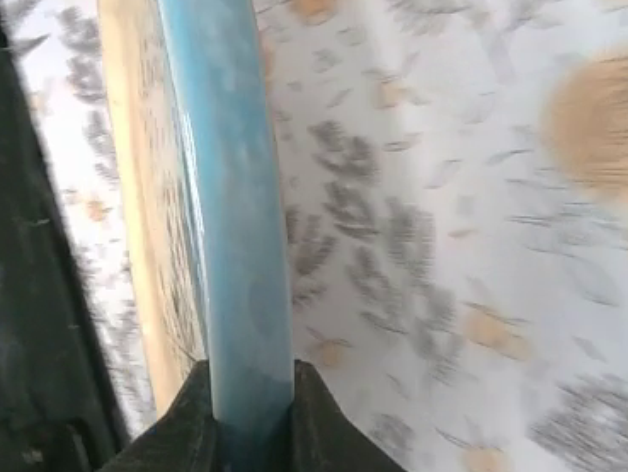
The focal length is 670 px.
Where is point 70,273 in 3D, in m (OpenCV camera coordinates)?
(-0.119, 0.018, 0.319)

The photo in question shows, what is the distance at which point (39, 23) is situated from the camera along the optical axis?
1.040 ft

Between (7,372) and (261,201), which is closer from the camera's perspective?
(261,201)

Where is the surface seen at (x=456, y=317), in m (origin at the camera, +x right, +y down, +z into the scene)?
(0.050, 0.029, 0.238)

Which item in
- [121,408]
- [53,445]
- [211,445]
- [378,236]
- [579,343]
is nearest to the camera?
[211,445]

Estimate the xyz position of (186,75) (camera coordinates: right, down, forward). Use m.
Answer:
(-0.019, -0.024, 0.102)

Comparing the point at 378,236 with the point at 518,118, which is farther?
the point at 378,236

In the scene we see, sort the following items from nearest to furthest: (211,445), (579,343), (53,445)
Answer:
(211,445), (579,343), (53,445)

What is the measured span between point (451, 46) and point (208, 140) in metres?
0.153

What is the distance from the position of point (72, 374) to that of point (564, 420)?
8.96 inches

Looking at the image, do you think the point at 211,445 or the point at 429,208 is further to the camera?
the point at 429,208

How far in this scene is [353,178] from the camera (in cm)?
25.2

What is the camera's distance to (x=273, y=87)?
0.265 m

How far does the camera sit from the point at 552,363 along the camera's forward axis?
225 mm

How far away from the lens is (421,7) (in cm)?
23.8

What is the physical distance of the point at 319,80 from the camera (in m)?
0.256

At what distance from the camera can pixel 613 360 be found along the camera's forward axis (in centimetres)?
21.7

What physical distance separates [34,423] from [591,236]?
28.1cm

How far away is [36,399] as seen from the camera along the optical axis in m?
0.336

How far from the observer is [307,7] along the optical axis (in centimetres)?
25.7

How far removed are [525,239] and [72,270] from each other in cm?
20.9

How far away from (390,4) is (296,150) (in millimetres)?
61

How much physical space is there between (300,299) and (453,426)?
75 mm
